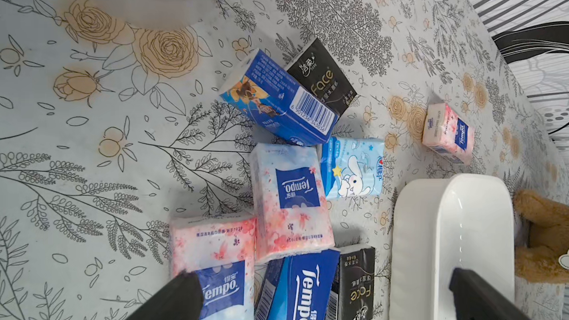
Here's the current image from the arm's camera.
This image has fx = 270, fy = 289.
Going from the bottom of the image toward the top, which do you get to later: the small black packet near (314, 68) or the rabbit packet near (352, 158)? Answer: the small black packet
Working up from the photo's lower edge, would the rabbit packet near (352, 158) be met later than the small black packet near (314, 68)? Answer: no
